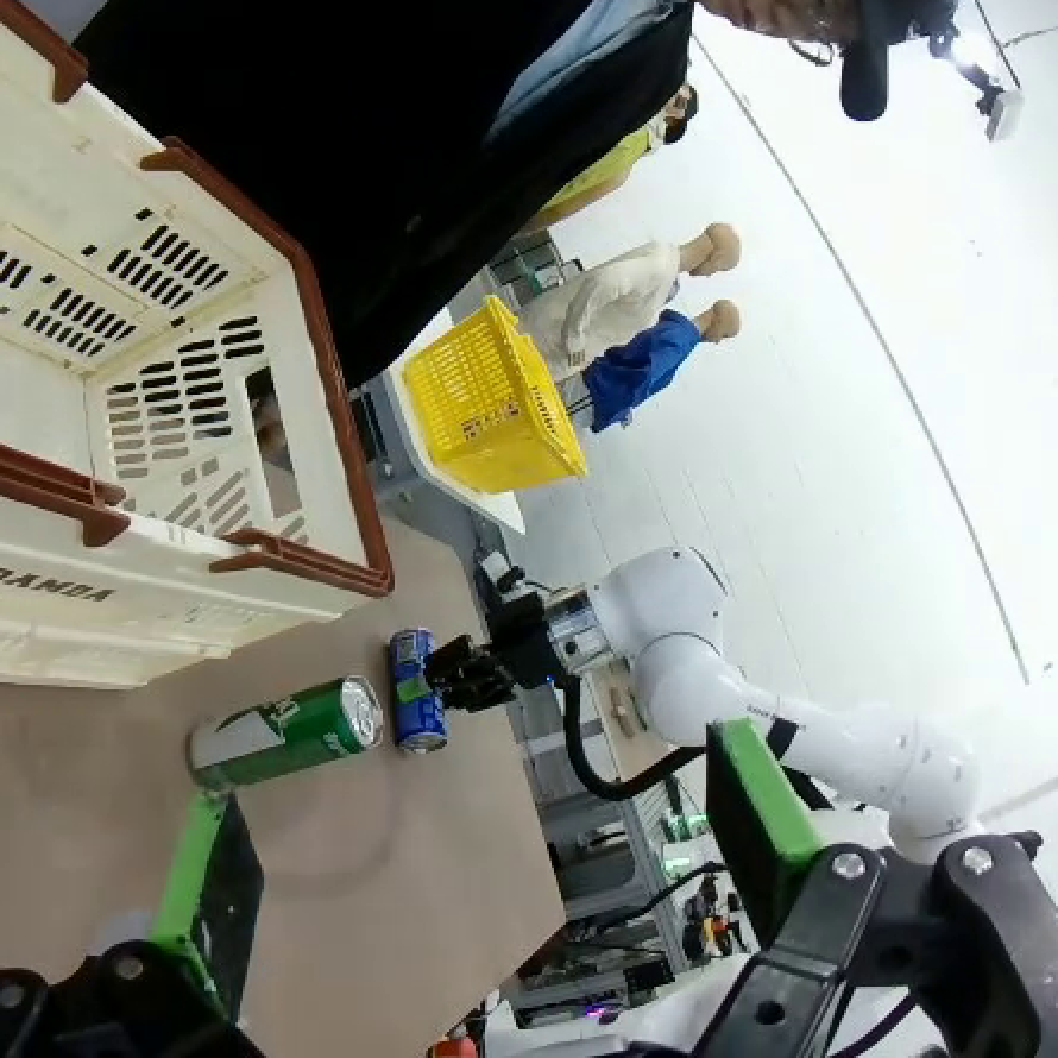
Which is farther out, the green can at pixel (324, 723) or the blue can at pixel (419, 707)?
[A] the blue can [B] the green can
A
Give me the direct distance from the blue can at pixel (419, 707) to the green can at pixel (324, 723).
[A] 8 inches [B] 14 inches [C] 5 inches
B
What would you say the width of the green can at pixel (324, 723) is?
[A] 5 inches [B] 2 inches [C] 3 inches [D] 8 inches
B
